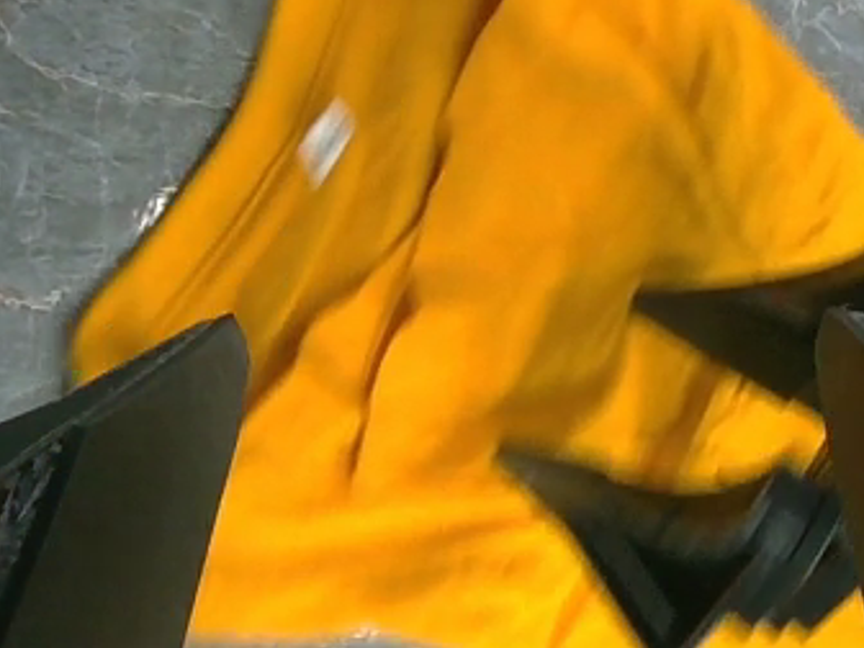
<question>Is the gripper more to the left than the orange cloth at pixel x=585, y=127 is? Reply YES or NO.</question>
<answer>YES</answer>
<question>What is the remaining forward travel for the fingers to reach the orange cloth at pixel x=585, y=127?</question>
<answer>146 mm ahead.</answer>
